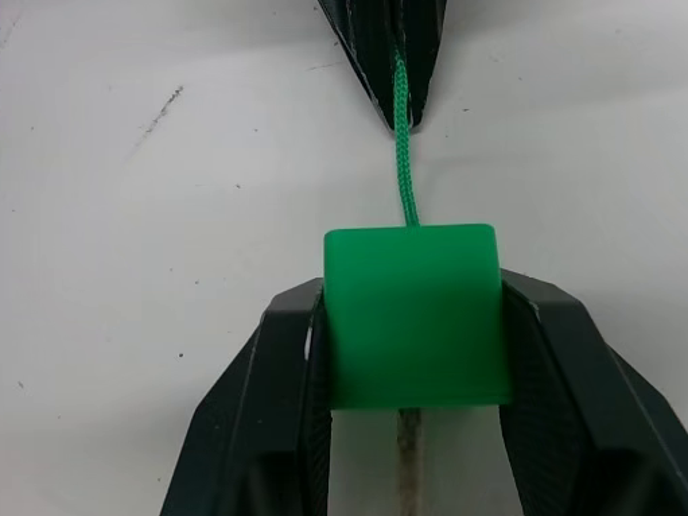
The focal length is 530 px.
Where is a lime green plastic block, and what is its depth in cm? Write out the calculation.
Location: (412, 293)
Edge pixels: (413, 228), (420, 406)
Size in pixels = sqrt((420 - 413)**2 + (406 - 228)**2) = 178 px
Real size ~ 2.7 cm
Depth = focal length * real size / size in pixels = 530 * 2.7 / 178 = 8.0 cm
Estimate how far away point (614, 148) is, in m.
0.12
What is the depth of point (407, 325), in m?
0.08
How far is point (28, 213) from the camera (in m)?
0.12
